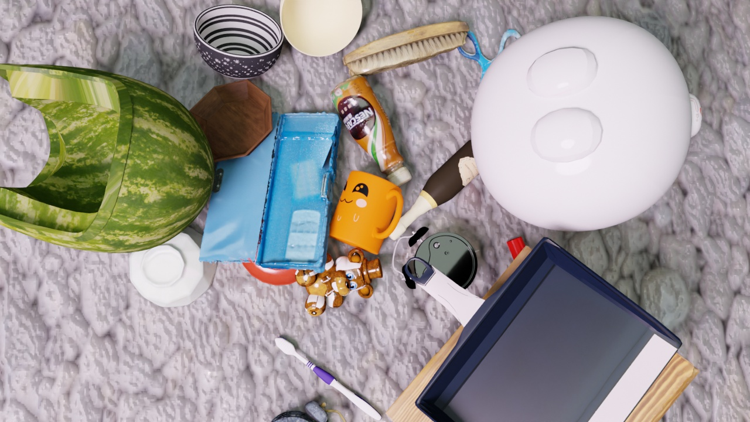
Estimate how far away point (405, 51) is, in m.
0.770
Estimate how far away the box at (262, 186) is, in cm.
74.3
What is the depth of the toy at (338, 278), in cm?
74.8
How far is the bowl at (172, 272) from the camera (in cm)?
73.4
